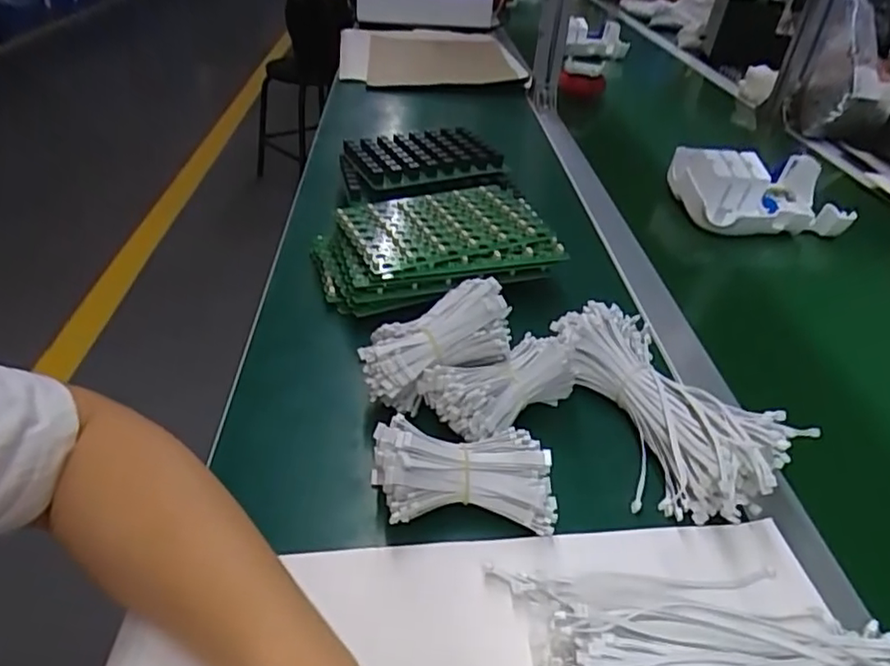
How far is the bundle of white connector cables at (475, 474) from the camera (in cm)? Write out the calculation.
Edge pixels: (370, 473), (551, 486)
Real size: about 11.2 cm
Apparent size = sqrt((551 - 370)^2 + (486 - 473)^2) = 181 px
Focal length: about 620 px
Depth = focal length * real size / apparent size = 620 * 11.2 / 181 = 38.4 cm
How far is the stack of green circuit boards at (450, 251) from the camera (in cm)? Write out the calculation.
Edge pixels: (317, 272), (543, 220)
Real size: about 22.5 cm
Apparent size = sqrt((543 - 317)^2 + (272 - 220)^2) = 232 px
Depth = focal length * real size / apparent size = 620 * 22.5 / 232 = 60.1 cm
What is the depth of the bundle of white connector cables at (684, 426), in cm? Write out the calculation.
Edge pixels: (549, 324), (782, 468)
Real size: about 19.5 cm
Apparent size = sqrt((782 - 549)^2 + (468 - 324)^2) = 274 px
Depth = focal length * real size / apparent size = 620 * 19.5 / 274 = 44.1 cm
